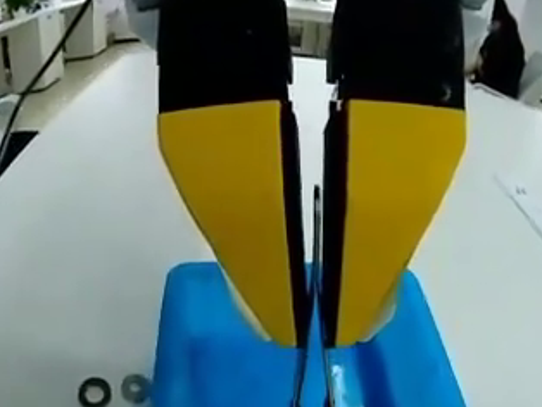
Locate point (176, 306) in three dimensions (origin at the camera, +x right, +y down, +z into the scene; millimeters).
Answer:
(-43, 44, 155)

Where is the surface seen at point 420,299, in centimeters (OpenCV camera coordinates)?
(7.1, 4.5, 15.9)

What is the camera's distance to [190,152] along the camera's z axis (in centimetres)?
5.9

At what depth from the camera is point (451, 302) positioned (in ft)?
0.74

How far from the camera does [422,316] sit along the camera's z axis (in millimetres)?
152

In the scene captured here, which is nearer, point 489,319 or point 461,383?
point 461,383

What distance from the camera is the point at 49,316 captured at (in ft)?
0.63

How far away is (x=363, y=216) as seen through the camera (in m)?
0.06

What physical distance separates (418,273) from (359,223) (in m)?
0.21

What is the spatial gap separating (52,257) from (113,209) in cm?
6.7

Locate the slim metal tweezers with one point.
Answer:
[297, 387]

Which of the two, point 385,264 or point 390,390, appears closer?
point 385,264

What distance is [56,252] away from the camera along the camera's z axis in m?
0.24

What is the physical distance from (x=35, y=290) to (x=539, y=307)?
0.38 metres

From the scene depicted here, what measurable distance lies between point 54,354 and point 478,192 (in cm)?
41.3

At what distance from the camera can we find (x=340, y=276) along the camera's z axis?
0.06 meters

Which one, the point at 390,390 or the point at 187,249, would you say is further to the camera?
the point at 187,249

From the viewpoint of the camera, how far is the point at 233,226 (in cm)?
6.2
